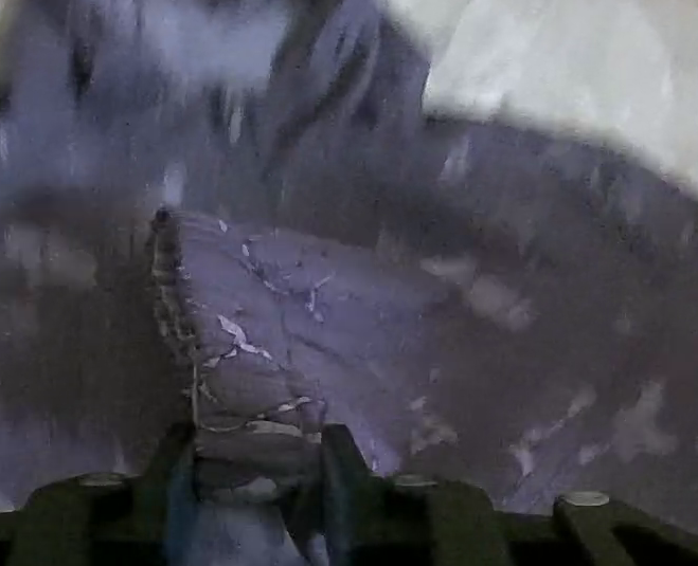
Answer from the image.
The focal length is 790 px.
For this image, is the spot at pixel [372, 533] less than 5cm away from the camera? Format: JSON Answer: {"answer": false}
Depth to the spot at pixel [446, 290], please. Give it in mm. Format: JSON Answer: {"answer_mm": 251}
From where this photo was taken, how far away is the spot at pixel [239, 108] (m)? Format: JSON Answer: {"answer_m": 0.316}
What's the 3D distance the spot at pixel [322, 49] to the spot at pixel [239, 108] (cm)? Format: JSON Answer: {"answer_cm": 5.4}
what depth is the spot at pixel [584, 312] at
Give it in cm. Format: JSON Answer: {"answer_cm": 26.5}
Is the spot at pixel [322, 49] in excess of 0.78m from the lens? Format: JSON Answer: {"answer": false}
